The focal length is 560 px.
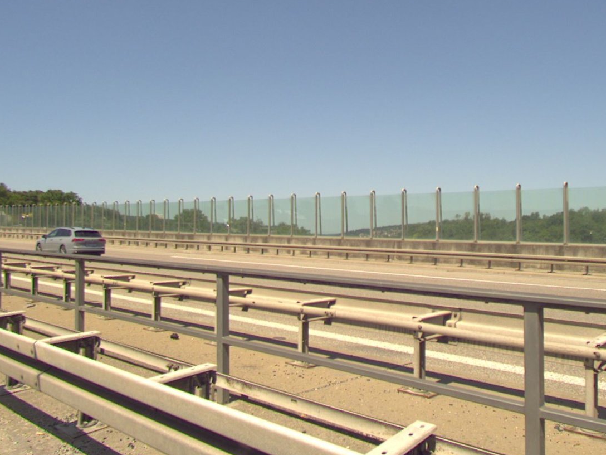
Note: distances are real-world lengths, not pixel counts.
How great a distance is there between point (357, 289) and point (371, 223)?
14.5 m

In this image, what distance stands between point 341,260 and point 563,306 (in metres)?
18.4

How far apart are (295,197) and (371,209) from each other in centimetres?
599

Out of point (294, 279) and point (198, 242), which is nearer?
point (294, 279)

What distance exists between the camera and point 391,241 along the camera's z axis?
2806cm

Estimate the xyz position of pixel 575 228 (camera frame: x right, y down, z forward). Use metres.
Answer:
(10.96, 0.06, 21.82)

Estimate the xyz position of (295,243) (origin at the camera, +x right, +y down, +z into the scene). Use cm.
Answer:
(-43, 91, 3285)

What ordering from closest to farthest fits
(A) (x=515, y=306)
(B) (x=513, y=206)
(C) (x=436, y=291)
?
(A) (x=515, y=306) → (C) (x=436, y=291) → (B) (x=513, y=206)

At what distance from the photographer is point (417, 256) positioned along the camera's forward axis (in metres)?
25.5

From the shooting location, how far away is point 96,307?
950 cm

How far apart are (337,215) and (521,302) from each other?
1872 cm

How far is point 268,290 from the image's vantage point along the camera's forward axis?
13.9 meters

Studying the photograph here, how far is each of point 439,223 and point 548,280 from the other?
6.86 metres

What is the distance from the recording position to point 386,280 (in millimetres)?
18025

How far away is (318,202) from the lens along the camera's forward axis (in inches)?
1255

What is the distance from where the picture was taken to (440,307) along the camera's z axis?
11.2m

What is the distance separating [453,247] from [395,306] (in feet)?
50.5

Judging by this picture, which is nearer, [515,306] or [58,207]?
[515,306]

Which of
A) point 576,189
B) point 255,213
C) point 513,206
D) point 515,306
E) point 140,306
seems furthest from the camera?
point 255,213

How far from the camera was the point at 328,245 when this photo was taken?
31.1 metres

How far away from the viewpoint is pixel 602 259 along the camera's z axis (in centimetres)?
1986

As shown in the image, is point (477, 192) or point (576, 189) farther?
point (477, 192)

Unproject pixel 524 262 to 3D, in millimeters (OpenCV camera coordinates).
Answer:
(8899, 1391, 21917)
